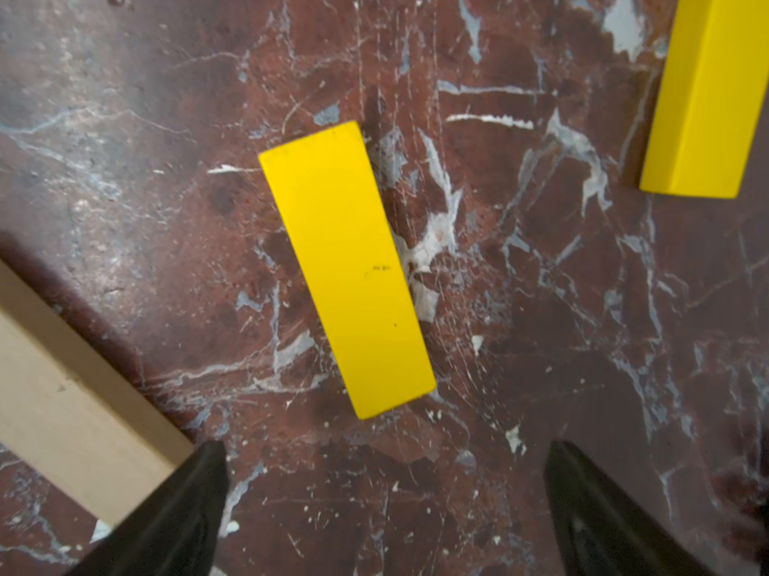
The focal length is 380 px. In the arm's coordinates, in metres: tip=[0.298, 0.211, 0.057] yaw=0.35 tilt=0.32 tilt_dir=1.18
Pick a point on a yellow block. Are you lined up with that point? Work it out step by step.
Yellow block: at (319, 173)
Where the gripper would land: (364, 371)
Error right in the picture ≈ -0.013 m
Error up in the picture ≈ 0.062 m
Picture right, in the arm's axes = (cos(yaw), sin(yaw)) = (cos(0.35), sin(0.35)) = (0.939, 0.343)
Picture up, in the arm's axes = (-sin(yaw), cos(yaw)) = (-0.343, 0.939)
Move = error right * picture right + error up * picture up = -0.013 * (0.939, 0.343) + 0.062 * (-0.343, 0.939) = (-0.033, 0.054) m
Goal = tip + move = (0.298, 0.211) + (-0.033, 0.054) = (0.265, 0.265) m
Length of the move = sqrt((-0.033)^2 + 0.054^2) = 0.063 m
Lined up (within 0.02 m)? 0.063 >= 0.02, so no
